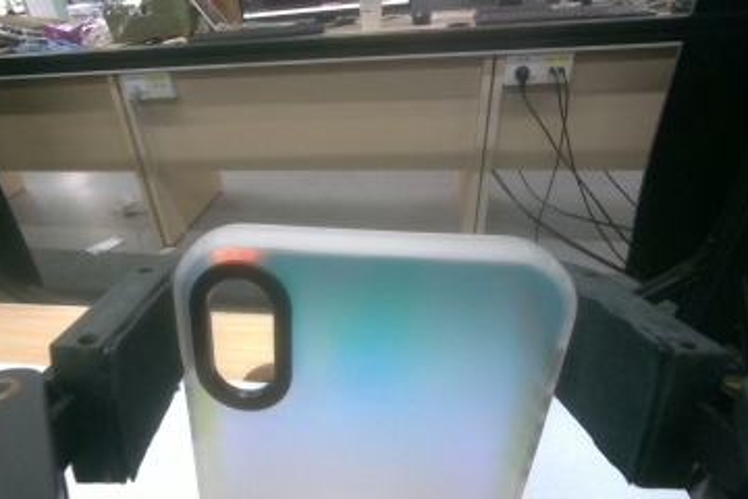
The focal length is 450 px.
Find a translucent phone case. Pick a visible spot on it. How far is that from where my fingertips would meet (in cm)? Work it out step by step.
Where the fingertips would meet: at (354, 276), depth ~ 11.2 cm
Translucent phone case: at (397, 364), depth ~ 8.2 cm
Ahead = object depth - fingertip depth = 8.2 - 11.2 = -3.0 cm
Right of the fingertips ~ 0.6 cm
Down from the fingertips ~ 1.4 cm
Total distance = sqrt(ahead**2 + right**2 + down**2) = sqrt((-3.0)**2 + 0.6**2 + 1.4**2) = 3.4 cm
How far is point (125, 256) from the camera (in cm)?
179.1
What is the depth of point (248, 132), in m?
1.527
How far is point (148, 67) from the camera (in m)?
1.009
